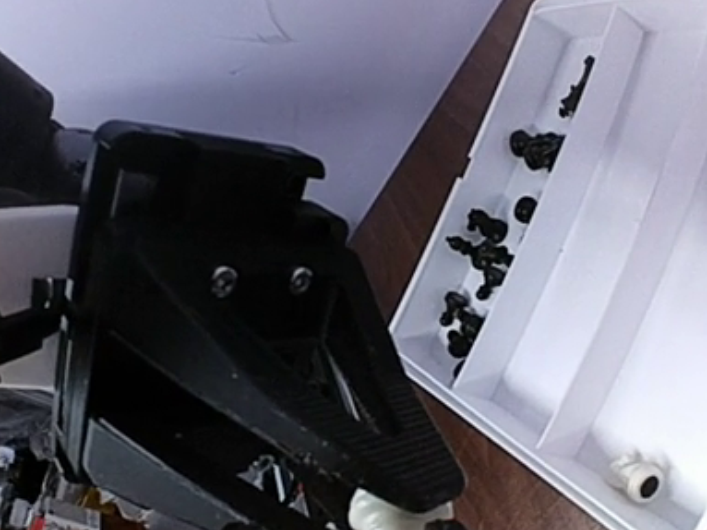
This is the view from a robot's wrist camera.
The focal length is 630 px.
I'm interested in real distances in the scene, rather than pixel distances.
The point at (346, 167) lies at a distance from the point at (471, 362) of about 326 mm.
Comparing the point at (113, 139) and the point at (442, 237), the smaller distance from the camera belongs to the point at (113, 139).
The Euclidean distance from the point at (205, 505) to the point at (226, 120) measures 509 mm.
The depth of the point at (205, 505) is 121 mm.
